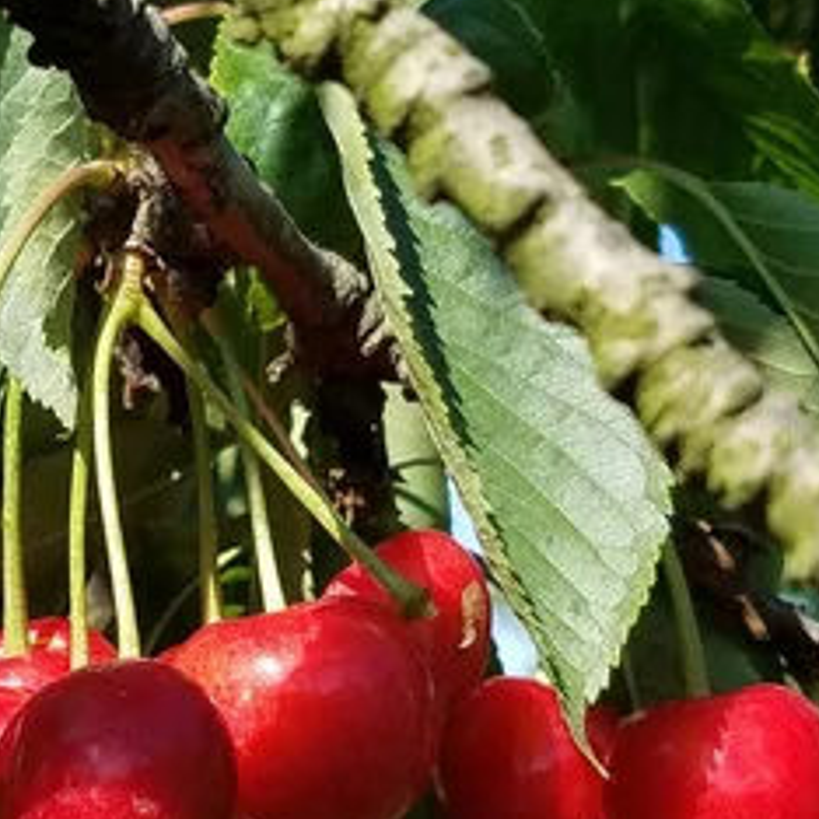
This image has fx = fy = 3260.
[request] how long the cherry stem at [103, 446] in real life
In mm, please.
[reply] About 35 mm
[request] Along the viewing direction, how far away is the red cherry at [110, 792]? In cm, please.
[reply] About 26.3 cm
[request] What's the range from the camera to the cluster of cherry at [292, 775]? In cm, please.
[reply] About 28.0 cm
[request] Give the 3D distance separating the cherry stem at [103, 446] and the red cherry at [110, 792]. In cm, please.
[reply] About 4.6 cm
